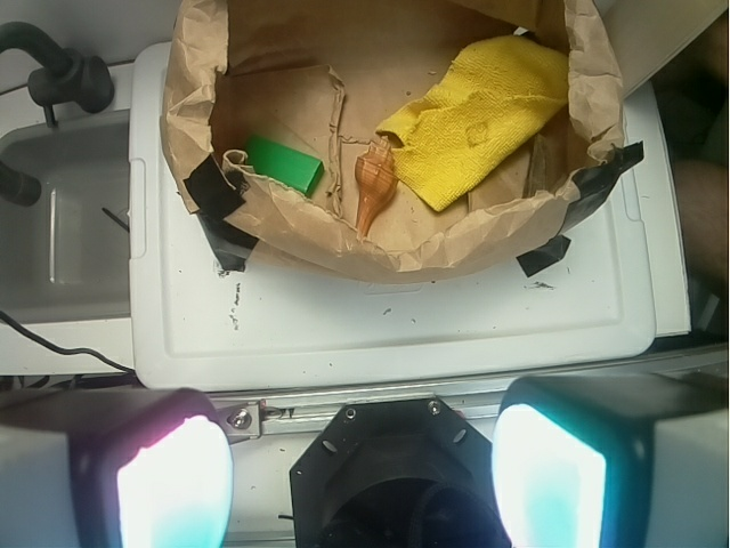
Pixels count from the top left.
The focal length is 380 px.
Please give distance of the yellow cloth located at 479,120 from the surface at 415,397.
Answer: ~8.6 in
